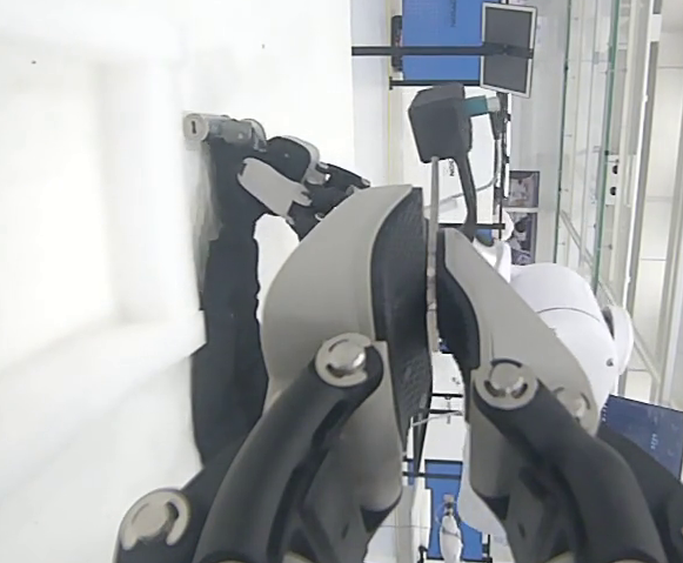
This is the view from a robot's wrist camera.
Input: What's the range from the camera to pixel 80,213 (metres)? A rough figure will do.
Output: About 0.26 metres.
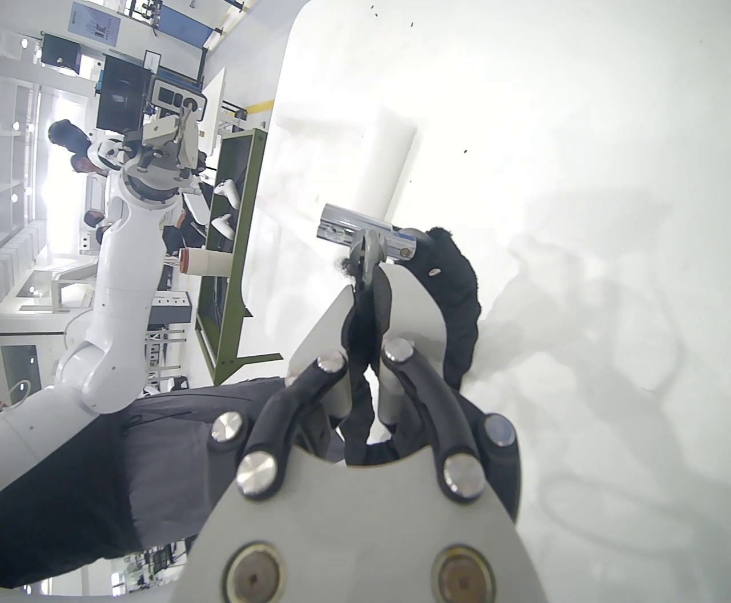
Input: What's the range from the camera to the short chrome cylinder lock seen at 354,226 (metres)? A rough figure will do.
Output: About 0.14 metres.
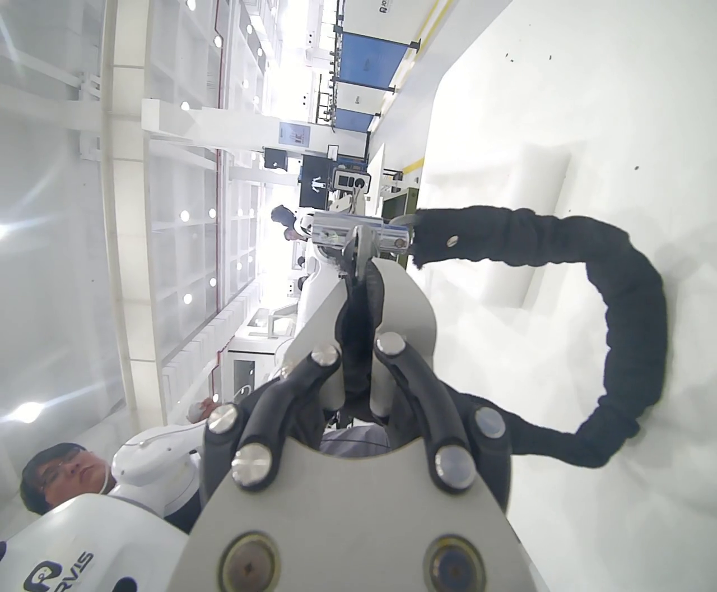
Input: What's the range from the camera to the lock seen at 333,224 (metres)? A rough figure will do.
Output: About 0.14 metres.
